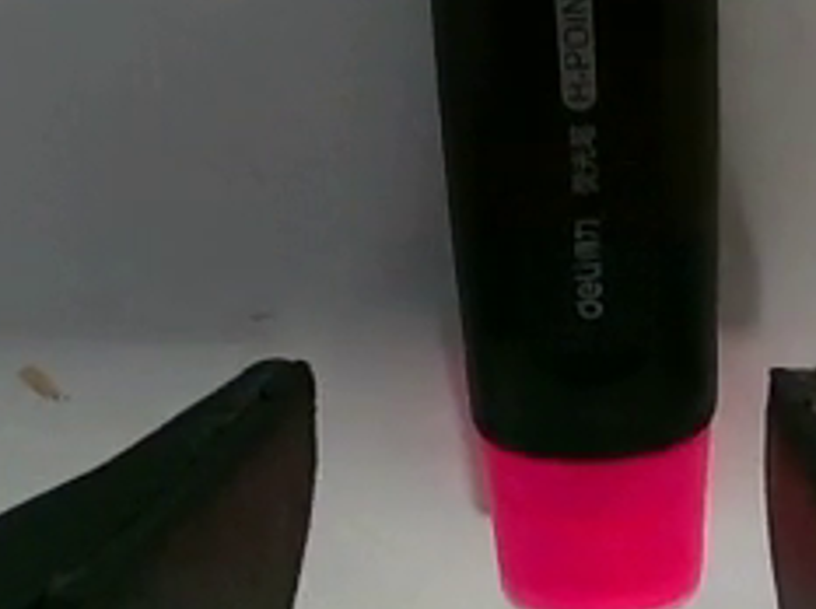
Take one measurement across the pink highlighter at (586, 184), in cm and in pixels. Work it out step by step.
Physical size ≈ 2.6 cm
Edge pixels: (449, 187), (715, 183)
Size in pixels = √((715 - 449)² + (187 - 183)²) = 266 px
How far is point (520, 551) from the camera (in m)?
0.167
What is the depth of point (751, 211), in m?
0.150
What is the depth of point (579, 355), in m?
0.142
